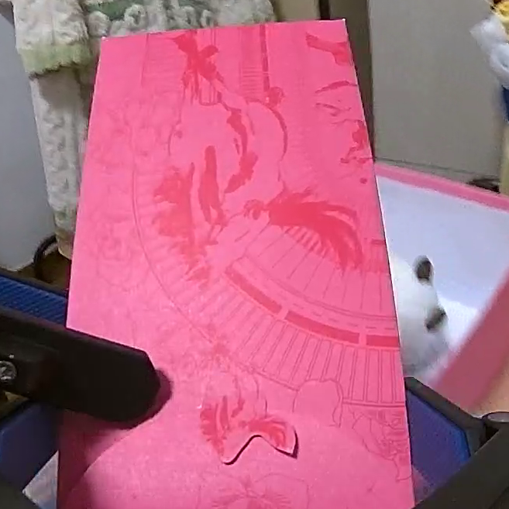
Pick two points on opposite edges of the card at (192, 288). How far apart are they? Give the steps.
Physical size ≈ 8.1 cm
Edge pixels: (69, 287), (391, 292)
Size in the image = √((391 − 69)² + (292 − 287)²) = 322 px
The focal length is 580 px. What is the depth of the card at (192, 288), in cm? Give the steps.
Distance = focal length × physical size ÷ size in the image = 580 × 8.1 ÷ 322 = 14.6 cm
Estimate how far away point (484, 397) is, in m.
0.371
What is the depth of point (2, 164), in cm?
159.3
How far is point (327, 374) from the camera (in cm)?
12.7
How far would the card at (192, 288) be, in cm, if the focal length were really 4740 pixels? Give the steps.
Distance = focal length × physical size ÷ size in the image = 4740 × 8.1 ÷ 322 = 119.2 cm
